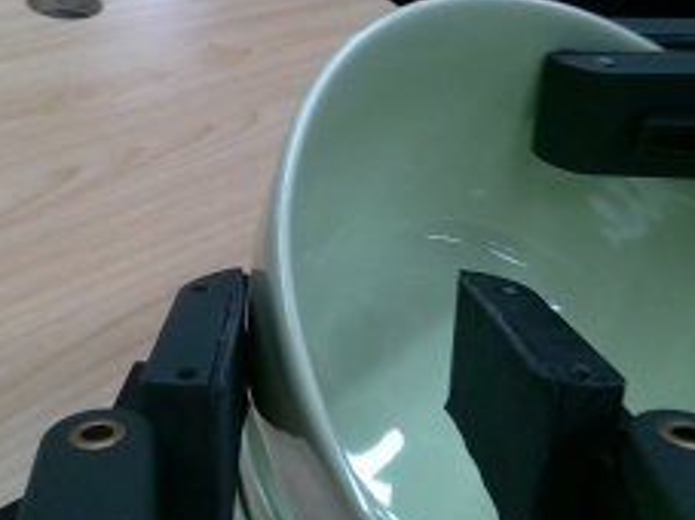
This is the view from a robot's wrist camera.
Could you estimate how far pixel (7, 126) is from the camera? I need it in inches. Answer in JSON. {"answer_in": 13.2}
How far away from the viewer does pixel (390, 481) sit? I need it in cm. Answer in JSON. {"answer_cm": 15.6}
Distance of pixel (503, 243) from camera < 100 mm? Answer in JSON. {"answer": false}
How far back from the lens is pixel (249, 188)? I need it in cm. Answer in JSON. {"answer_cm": 34.9}
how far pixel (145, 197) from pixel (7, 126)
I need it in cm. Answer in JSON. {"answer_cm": 8.7}
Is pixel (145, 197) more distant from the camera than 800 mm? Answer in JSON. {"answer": false}
